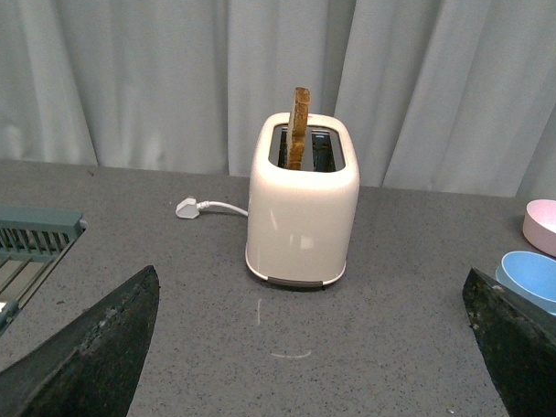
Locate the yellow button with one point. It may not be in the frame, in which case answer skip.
skip

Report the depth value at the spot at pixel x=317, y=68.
Approx. 0.612 metres

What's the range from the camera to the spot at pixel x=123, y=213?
Approx. 0.608 metres

